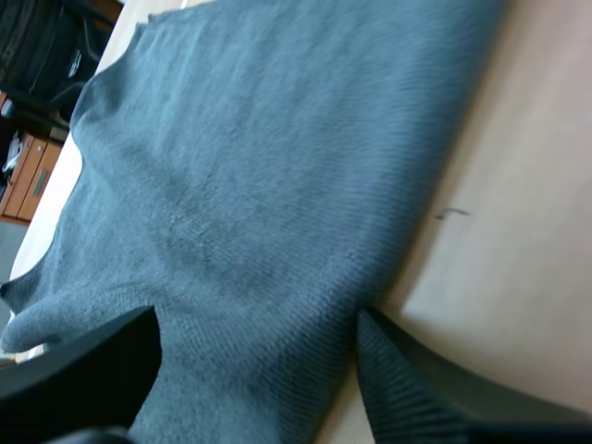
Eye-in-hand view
Q1. How far is the point at (497, 141) from where the picture was taken? No need to be exact.
A1. Maybe 0.11 m.

Q2. How far is the point at (248, 50) from where the picture was taken? No need to be exact.
A2. Maybe 0.21 m.

Q3. How far is the point at (431, 248) from where the picture was taken? No need to be exact.
A3. Maybe 0.11 m.

Q4. How far is the point at (288, 171) from where the picture was taken? No need to be exact.
A4. Maybe 0.16 m.

Q5. How far is the point at (215, 36) from where the picture was taken? No need to be exact.
A5. Maybe 0.24 m.

